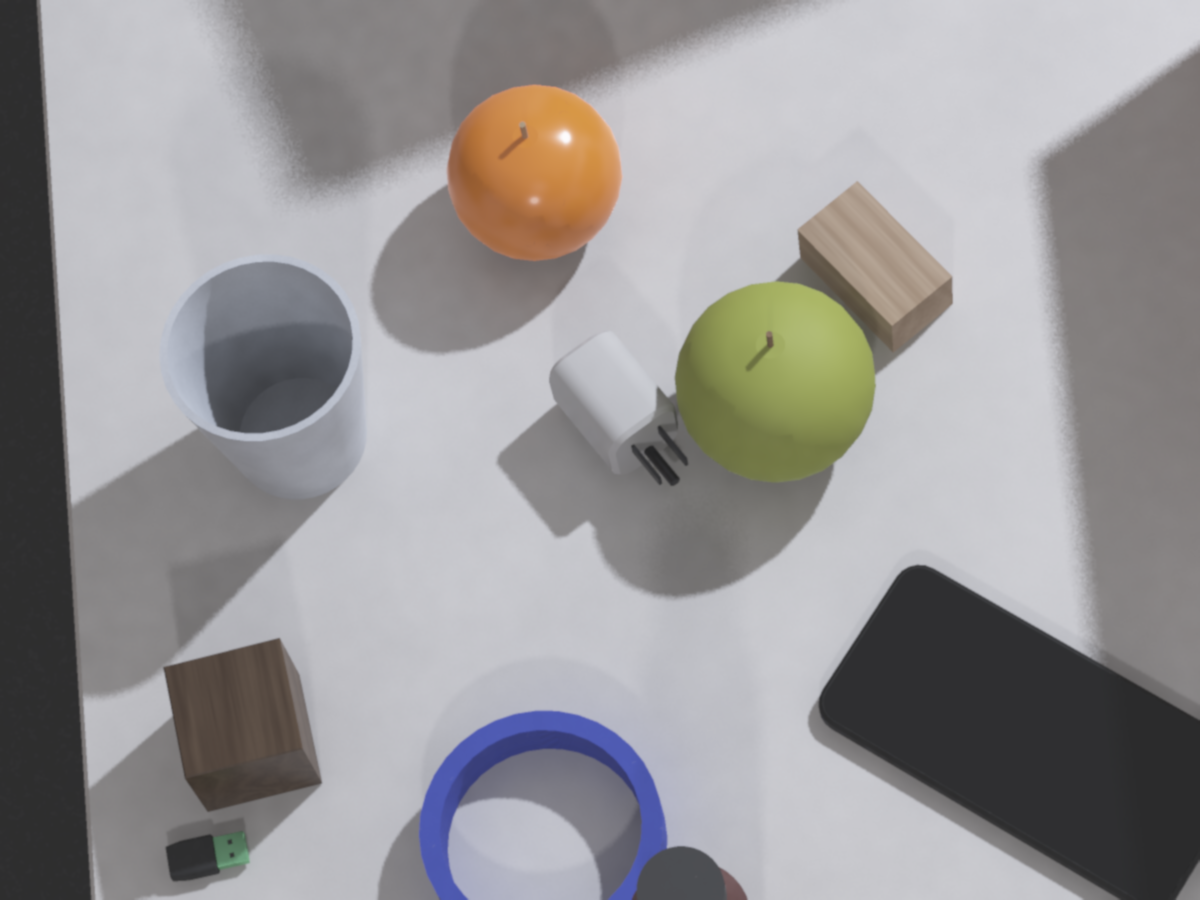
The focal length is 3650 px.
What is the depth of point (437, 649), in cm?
141.7
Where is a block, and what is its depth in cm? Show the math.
Pixel: (875, 266)
Edge pixels: (821, 210), (929, 321)
Size in the image = sqrt((929 - 821)**2 + (321 - 210)**2) = 155 px
True size ~ 6.1 cm
Depth = focal length * true size / size in the image = 3650 * 6.1 / 155 = 143.6 cm
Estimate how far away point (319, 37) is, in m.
1.523
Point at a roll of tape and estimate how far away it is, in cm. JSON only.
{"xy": [518, 741], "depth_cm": 138.4}
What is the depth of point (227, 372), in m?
1.432
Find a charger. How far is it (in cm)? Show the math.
Pixel: (617, 406)
Edge pixels: (571, 350), (678, 481)
Size in the image = sqrt((678 - 571)**2 + (481 - 350)**2) = 169 px
True size ~ 6.6 cm
Depth = focal length * true size / size in the image = 3650 * 6.6 / 169 = 142.5 cm
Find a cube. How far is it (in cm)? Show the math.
Pixel: (242, 725)
Edge pixels: (223, 652), (260, 798)
Size in the image = sqrt((260 - 223)**2 + (798 - 652)**2) = 151 px
True size ~ 6.0 cm
Depth = focal length * true size / size in the image = 3650 * 6.0 / 151 = 145.0 cm
